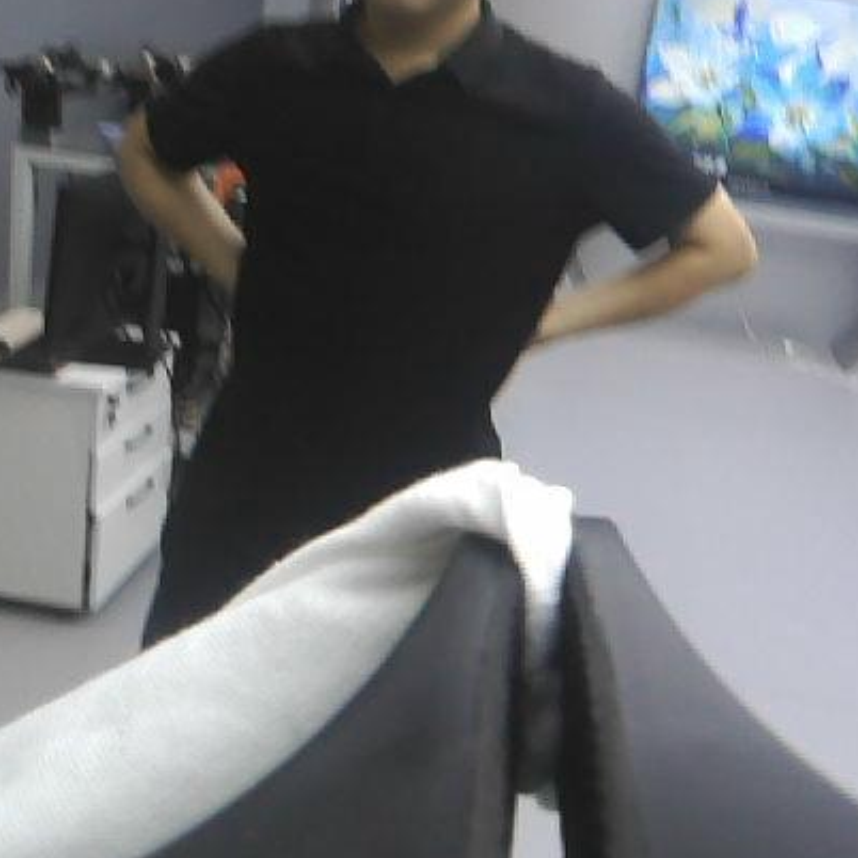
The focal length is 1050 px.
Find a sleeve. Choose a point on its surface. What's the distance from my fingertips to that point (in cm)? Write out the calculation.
Where the fingertips would meet: pixel (540, 590), depth ≈ 12.2 cm
Sleeve: pixel (643, 186), depth ≈ 95.5 cm
Forward = object depth − fingertip depth = 95.5 − 12.2 = 83.3 cm
Right of the fingertips ≈ 10.3 cm
Down from the fingertips ≈ -14.7 cm
Straight-line distance = √(forward² + right² + down²) = √(83.3² + 10.3² + (-14.7)²) = 85.2 cm
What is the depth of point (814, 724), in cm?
205.7
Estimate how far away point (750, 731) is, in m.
0.077
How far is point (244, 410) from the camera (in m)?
1.033
